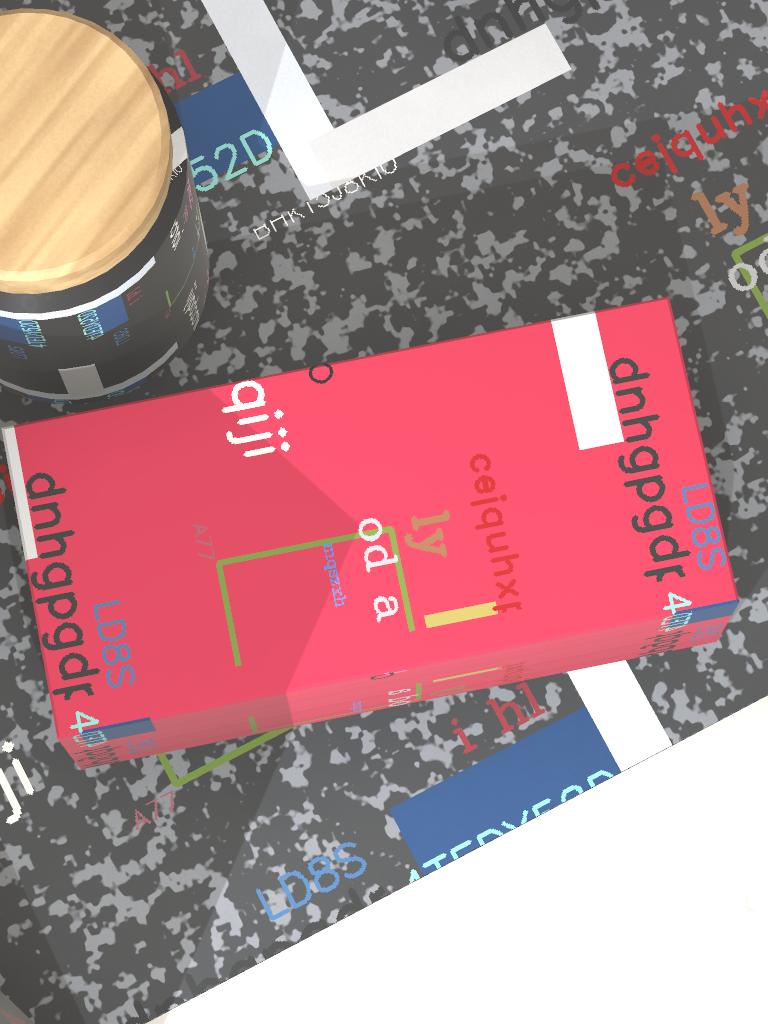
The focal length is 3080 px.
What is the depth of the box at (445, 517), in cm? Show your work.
True span: about 18.3 cm
Endpoints: (32, 600), (707, 465)
Span in the image = sqrt((707 - 32)^2 + (600 - 465)^2) = 688 px
Depth = focal length * true span / span in the image = 3080 * 18.3 / 688 = 81.9 cm
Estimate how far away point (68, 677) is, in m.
0.810
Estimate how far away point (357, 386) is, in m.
0.826
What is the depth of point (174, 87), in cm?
91.0
